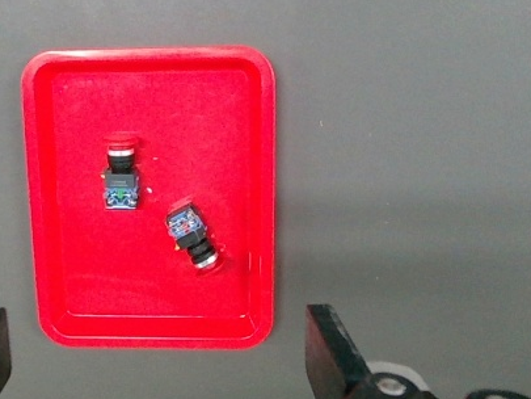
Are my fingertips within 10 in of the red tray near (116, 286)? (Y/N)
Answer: N
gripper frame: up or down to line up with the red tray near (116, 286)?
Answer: down
